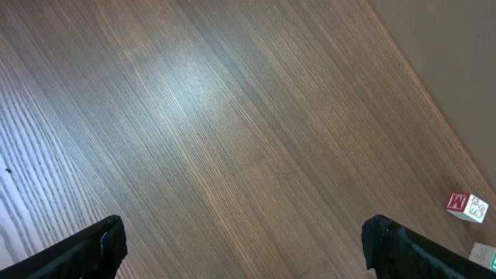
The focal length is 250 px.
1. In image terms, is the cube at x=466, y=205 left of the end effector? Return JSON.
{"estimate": false}
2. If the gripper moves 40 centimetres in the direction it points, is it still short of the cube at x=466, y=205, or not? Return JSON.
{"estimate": false}
